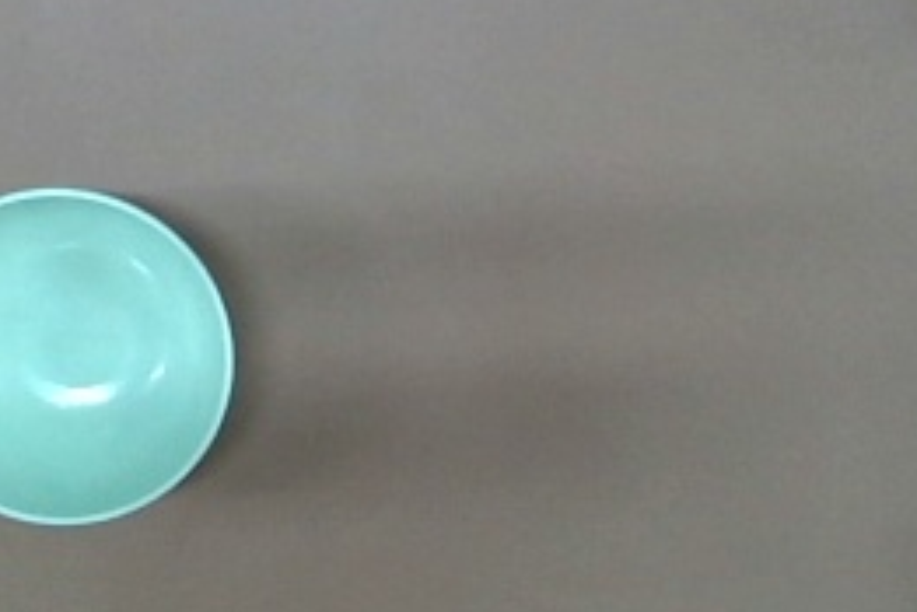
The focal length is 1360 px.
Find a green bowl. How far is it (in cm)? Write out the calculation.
Location: (61, 361)
Edges: (59, 190), (59, 522)
Apparent size = 522 − 190 = 332 px
Physical size ≈ 13.2 cm
Depth = focal length × physical size / apparent size = 1360 × 13.2 / 332 = 54.1 cm
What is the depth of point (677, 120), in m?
0.567
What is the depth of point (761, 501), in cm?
59.1
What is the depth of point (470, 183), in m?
0.571
